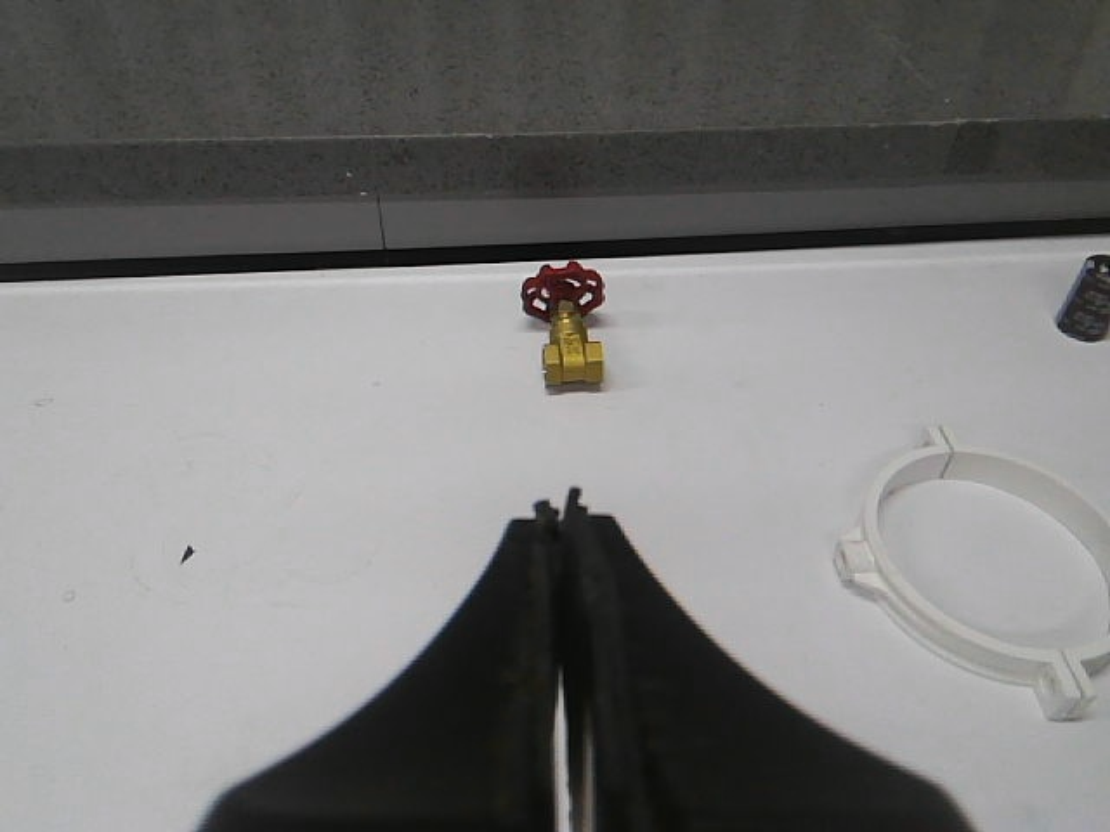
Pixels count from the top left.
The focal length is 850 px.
the brass valve @ (573,356) physical width - 3 cm
depth of the brass valve @ (573,356) - 48 cm
